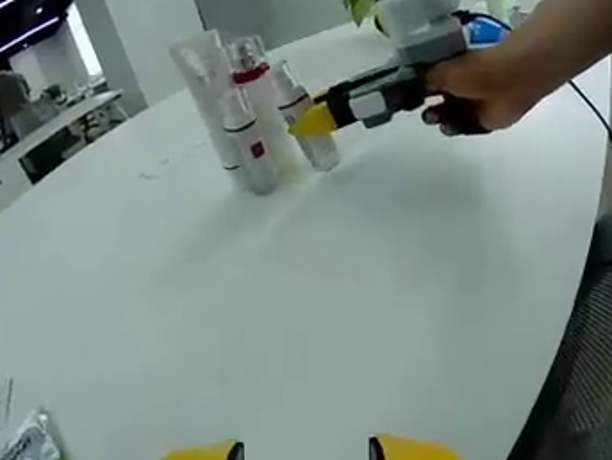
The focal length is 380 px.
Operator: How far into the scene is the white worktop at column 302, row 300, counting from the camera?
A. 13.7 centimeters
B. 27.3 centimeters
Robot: B
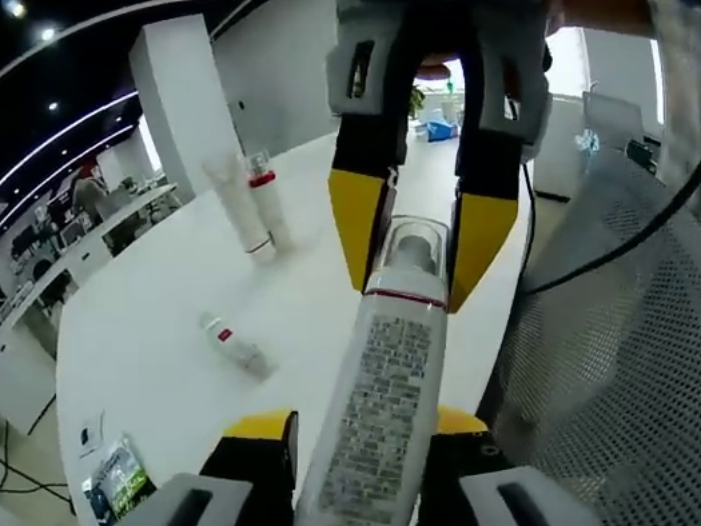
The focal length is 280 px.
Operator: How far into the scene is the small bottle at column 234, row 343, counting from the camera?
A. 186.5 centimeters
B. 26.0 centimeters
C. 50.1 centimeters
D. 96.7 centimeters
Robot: B
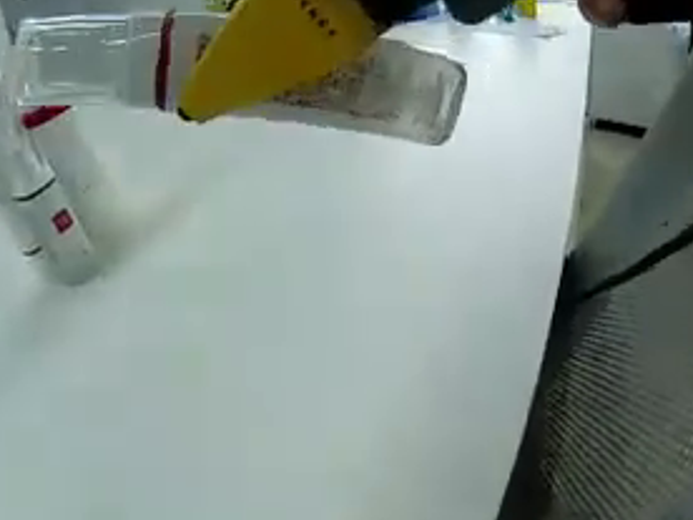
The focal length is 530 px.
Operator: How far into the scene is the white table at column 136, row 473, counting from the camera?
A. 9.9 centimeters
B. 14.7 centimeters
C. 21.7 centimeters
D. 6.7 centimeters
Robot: C
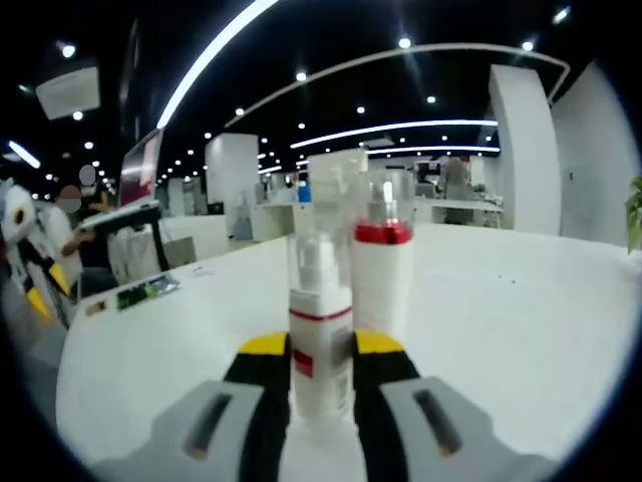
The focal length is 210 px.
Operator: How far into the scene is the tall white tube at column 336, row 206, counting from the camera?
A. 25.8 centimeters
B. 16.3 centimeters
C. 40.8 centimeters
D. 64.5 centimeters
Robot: B
